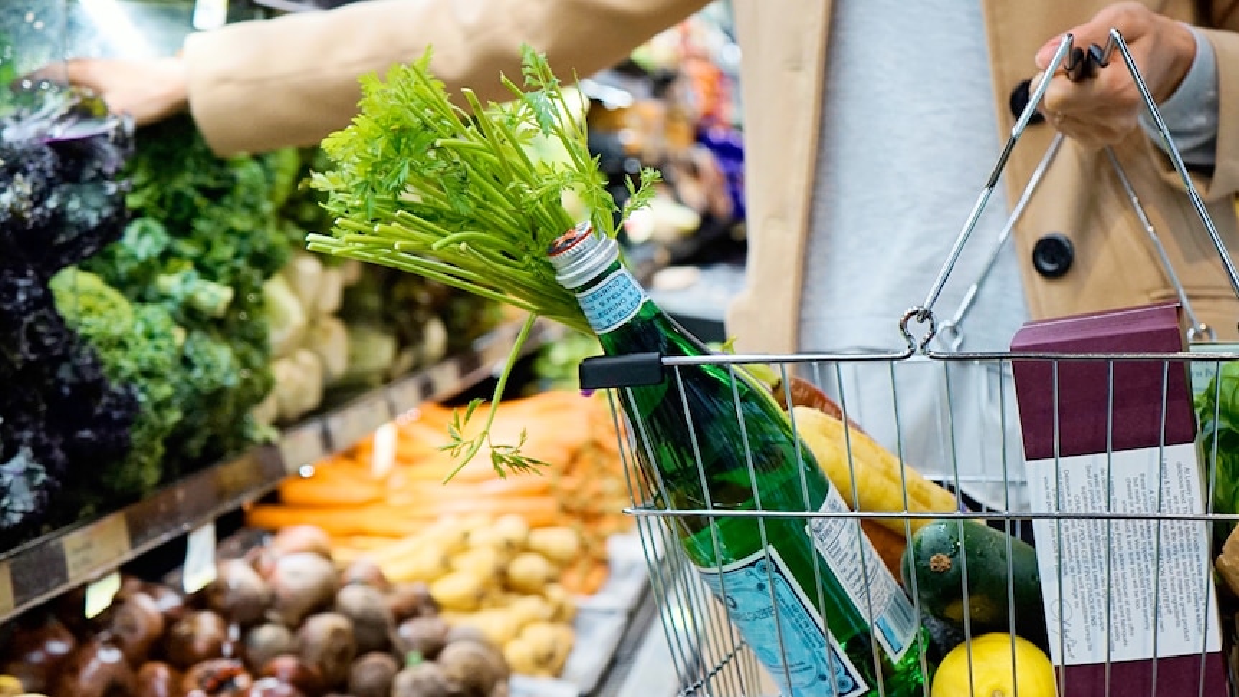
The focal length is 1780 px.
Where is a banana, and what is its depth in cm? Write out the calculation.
Location: (870, 472)
Edges: (792, 408), (953, 512)
Size in the image = √((953 − 792)² + (512 − 408)²) = 192 px
Real size ≈ 10.2 cm
Distance = focal length × real size / size in the image = 1780 × 10.2 / 192 = 94.6 cm
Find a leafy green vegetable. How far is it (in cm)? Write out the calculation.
Location: (469, 196)
Edges: (374, 75), (535, 463)
Size in the image = √((535 − 374)² + (463 − 75)²) = 420 px
Real size ≈ 20.0 cm
Distance = focal length × real size / size in the image = 1780 × 20.0 / 420 = 84.8 cm
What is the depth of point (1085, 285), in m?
1.168
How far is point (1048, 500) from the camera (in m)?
0.859
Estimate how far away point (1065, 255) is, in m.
1.166
